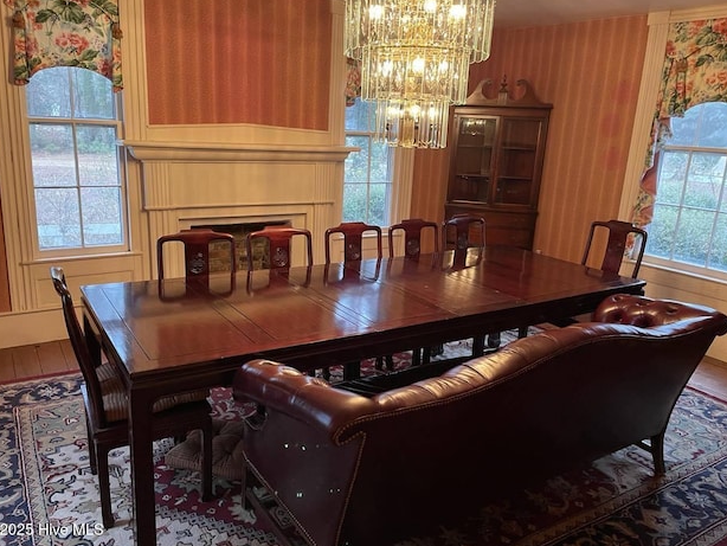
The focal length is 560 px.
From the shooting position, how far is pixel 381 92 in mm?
2977

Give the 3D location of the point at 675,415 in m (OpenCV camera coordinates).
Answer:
(1.87, 0.85, 3.36)

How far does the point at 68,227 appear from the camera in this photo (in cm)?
400

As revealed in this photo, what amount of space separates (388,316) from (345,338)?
0.32 m

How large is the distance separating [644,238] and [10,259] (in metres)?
4.33

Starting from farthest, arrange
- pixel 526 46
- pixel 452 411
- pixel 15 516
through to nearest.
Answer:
pixel 526 46
pixel 15 516
pixel 452 411

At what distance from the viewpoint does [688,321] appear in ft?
7.61

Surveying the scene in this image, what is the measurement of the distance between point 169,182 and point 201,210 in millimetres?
323

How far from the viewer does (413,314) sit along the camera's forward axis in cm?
254

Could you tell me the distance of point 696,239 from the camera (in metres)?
4.48

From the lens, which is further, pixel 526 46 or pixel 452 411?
pixel 526 46

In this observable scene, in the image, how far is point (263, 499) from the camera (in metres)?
2.39

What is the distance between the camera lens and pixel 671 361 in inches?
90.8

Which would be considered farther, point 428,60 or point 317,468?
point 428,60

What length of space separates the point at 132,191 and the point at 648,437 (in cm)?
362

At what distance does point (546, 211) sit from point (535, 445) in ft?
11.9

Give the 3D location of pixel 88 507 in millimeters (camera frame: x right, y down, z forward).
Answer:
(-1139, 970, 2320)

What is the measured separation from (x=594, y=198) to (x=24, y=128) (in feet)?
14.6

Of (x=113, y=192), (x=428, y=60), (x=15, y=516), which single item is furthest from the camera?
(x=113, y=192)

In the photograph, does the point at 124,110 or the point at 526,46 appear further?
the point at 526,46

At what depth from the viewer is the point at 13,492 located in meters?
2.39

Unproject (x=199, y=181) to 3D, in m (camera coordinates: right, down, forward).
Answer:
(-1.25, -0.69, 4.26)

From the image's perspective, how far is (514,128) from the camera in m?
5.25
